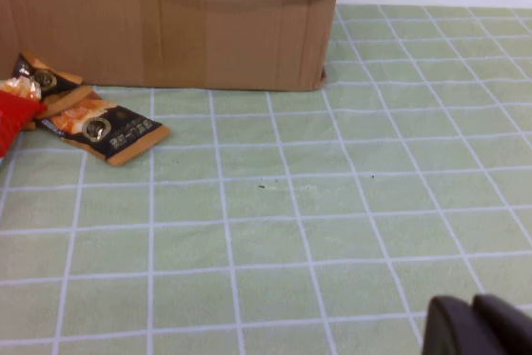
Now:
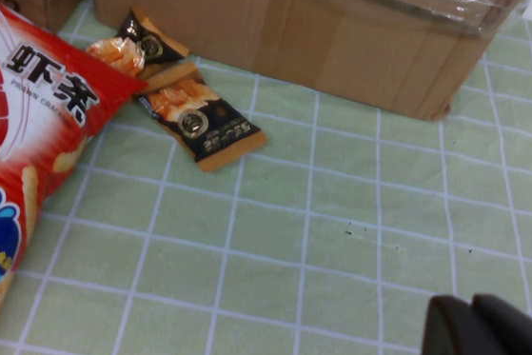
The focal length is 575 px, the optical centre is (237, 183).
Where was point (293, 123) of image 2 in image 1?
[192, 116]
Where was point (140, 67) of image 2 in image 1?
[37, 97]
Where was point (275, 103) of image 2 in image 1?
[173, 105]
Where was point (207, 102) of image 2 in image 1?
[107, 110]
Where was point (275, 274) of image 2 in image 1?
[201, 232]
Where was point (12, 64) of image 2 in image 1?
out of view
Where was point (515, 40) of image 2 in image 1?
[372, 21]
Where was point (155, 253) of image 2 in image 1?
[83, 242]
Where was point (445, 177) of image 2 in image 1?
[338, 128]
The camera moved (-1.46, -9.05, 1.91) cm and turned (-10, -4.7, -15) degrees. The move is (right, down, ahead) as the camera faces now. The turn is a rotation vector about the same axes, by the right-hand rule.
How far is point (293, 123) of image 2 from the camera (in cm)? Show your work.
Same point in image 1: (192, 116)
Lens distortion: small
Corrected for the turn = (192, 116) rotated by (10, 4.7, 15) degrees = (271, 9)
Shift in y = 9 − 123 = -114 px
Pixels from centre = 9 − 183 = -174 px
Depth = (focal length × move down − pixels from centre × move ahead) / shift = (575 × (-9.05) − (-174) × 1.91) / (-114) = (-5203.75 − (-332.34)) / (-114) = -4871.41 / (-114) = 42.7 cm
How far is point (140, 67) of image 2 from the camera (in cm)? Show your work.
Same point in image 1: (37, 97)
Lens distortion: small
Corrected for the turn = (37, 97) rotated by (10, 4.7, 15) degrees = (122, -50)
Shift in y = -50 − 67 = -117 px
Pixels from centre = -50 − 183 = -233 px
Depth = (focal length × move down − pixels from centre × move ahead) / shift = (575 × (-9.05) − (-233) × 1.91) / (-117) = (-5203.75 − (-445.03)) / (-117) = -4758.72 / (-117) = 40.7 cm
